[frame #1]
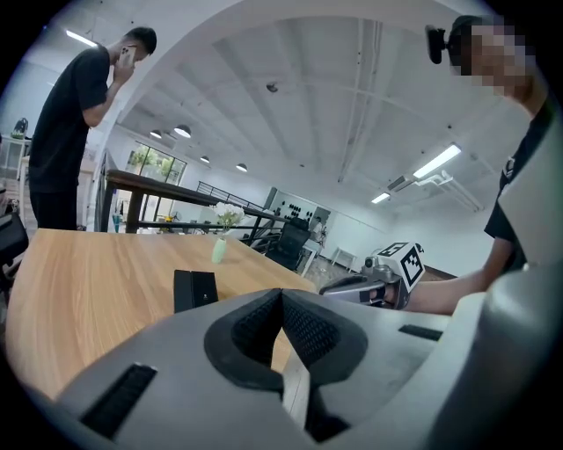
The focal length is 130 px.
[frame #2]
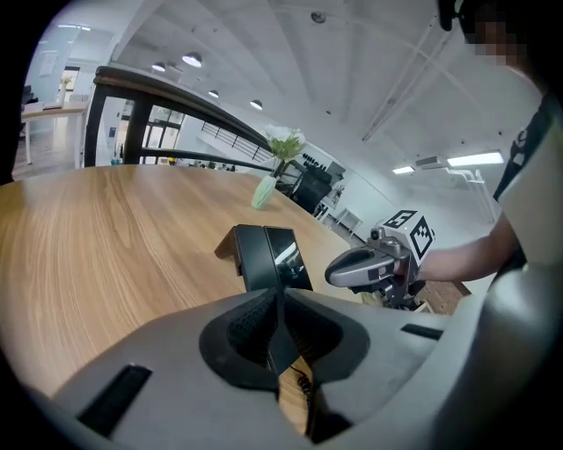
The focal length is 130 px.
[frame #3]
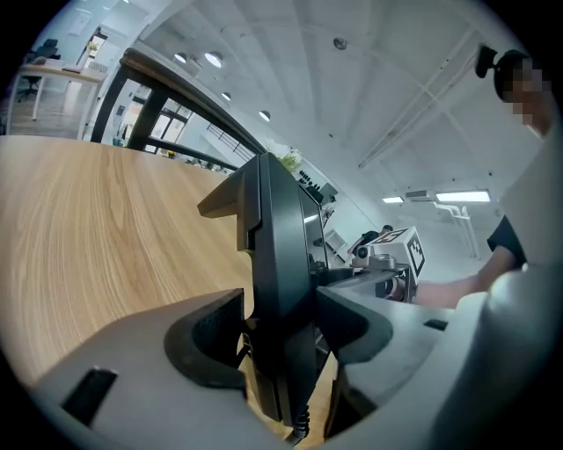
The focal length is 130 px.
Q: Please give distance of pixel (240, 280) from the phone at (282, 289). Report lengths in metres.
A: 0.20 metres
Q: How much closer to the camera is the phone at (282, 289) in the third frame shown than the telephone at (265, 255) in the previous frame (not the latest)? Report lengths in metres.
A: 0.08 metres
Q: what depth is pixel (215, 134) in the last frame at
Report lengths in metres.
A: 4.95 metres
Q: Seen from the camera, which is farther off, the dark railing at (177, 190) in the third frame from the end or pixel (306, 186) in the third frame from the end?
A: pixel (306, 186) in the third frame from the end
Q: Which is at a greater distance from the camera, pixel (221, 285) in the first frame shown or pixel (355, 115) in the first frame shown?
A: pixel (355, 115) in the first frame shown
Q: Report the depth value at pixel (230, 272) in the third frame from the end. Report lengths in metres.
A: 0.58 metres
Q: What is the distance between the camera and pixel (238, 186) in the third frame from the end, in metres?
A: 5.95 metres
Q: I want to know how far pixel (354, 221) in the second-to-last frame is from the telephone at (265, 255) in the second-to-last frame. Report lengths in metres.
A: 5.66 metres
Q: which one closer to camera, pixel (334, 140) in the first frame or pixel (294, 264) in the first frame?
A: pixel (294, 264) in the first frame
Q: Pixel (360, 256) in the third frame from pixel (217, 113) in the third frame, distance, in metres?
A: 0.69 metres
